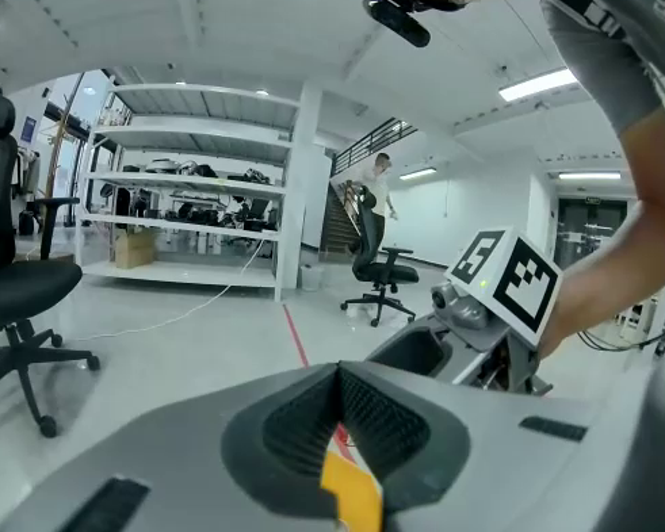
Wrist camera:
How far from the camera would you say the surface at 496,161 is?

From where the picture was taken, the surface at 496,161 is about 128.0 inches away.

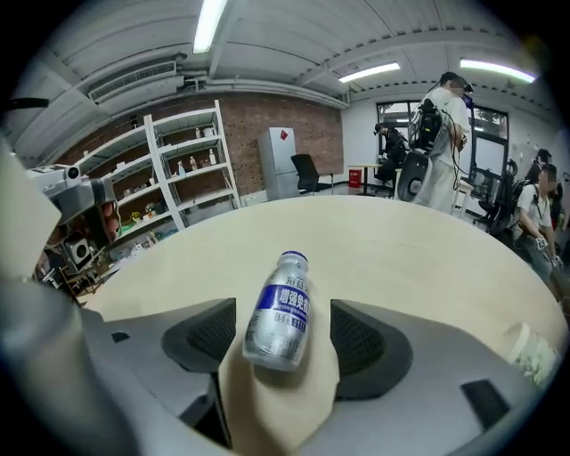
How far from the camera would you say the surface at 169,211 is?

From where the picture was taken, the surface at 169,211 is about 63.7 inches away.

